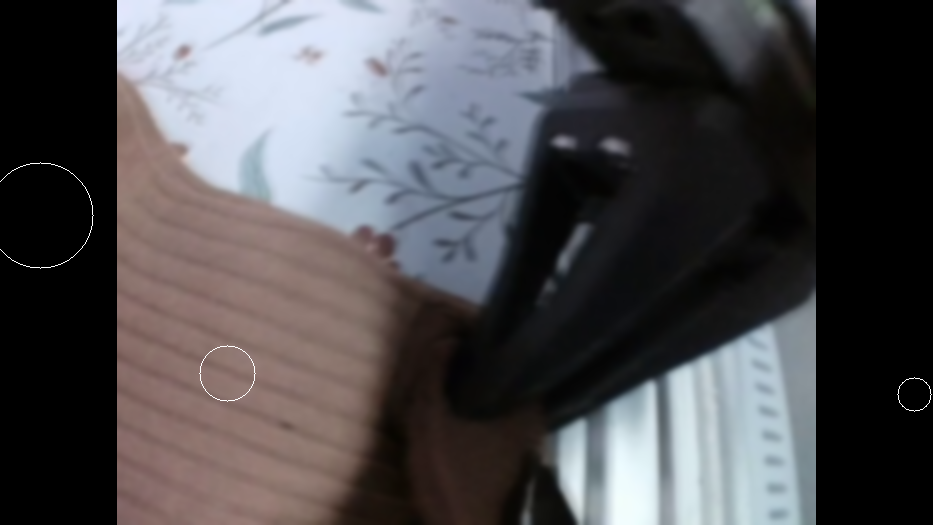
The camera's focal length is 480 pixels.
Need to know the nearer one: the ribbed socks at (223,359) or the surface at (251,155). the ribbed socks at (223,359)
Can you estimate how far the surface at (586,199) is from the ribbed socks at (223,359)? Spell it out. nine centimetres
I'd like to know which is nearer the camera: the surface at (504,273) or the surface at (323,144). the surface at (504,273)
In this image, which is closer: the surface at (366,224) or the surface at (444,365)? the surface at (444,365)
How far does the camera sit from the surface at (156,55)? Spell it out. twelve centimetres
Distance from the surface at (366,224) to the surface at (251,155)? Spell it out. four centimetres
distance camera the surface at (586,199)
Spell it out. eleven centimetres
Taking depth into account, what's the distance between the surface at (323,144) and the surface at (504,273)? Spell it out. seven centimetres
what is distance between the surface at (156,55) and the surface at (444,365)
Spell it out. thirteen centimetres
